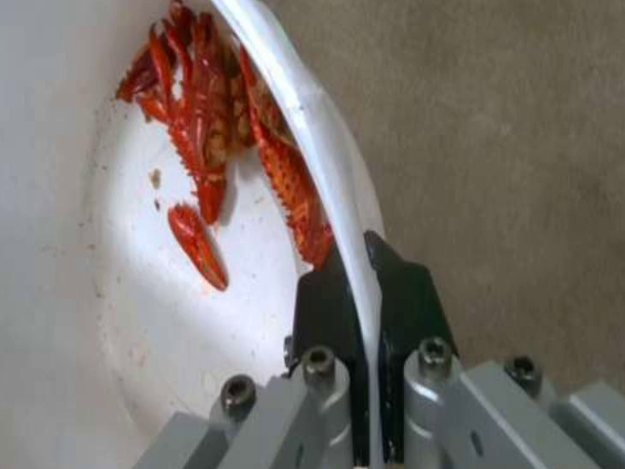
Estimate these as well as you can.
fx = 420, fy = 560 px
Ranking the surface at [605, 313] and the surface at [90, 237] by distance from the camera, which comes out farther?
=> the surface at [605, 313]
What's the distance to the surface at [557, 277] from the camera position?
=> 28.7 inches
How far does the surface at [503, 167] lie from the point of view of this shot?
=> 29.9 inches
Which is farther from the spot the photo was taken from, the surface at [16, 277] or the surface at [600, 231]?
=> the surface at [600, 231]
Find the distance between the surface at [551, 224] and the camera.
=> 28.2 inches
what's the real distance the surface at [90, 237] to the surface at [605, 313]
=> 30.8 inches
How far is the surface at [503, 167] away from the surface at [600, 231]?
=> 7.0 inches
